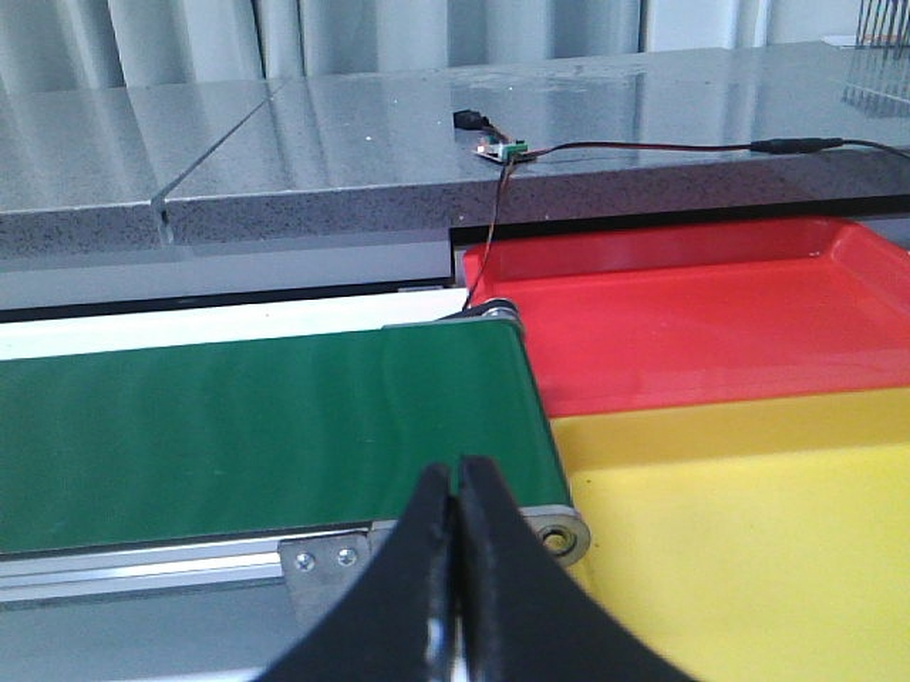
If you cut the photo in half but wanted to keep the part of the yellow tray located at (750, 522), which half would you throw away, left or right?

Left

Would the green conveyor belt located at (273, 434) survive a crop that discards everything to the left of the gripper?

No

